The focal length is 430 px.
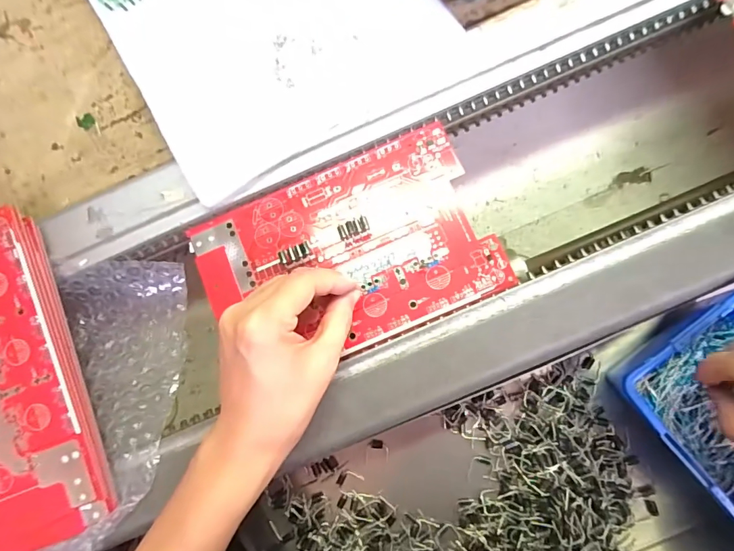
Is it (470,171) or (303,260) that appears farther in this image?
(470,171)

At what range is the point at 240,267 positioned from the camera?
1.008ft

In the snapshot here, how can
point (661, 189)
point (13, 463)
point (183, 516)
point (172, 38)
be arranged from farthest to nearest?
point (661, 189), point (172, 38), point (13, 463), point (183, 516)

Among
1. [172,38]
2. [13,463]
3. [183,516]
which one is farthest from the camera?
[172,38]

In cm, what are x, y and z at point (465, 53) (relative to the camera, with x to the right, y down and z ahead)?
(6.9, -15.5, 30.3)

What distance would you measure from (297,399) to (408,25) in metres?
0.26

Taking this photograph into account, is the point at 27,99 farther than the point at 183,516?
Yes

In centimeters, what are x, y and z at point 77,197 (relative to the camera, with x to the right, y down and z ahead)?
(-21.7, -5.9, 32.4)

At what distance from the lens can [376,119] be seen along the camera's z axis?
306 millimetres

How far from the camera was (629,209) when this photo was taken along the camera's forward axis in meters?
0.39

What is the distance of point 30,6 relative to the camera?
0.33 meters

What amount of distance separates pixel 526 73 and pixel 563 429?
25.6 cm

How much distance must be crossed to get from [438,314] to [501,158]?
198 millimetres

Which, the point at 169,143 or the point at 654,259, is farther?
the point at 169,143

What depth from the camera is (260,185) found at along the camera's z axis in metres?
0.31

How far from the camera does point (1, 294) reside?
0.28 m

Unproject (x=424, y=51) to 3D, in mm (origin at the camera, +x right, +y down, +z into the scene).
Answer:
(40, -158, 305)

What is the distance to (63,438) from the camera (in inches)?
10.68

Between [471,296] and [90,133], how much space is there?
30.8 cm

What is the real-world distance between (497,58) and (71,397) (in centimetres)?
36.2

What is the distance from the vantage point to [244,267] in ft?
1.01

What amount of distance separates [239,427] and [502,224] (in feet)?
0.94

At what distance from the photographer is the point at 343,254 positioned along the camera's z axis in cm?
30.4
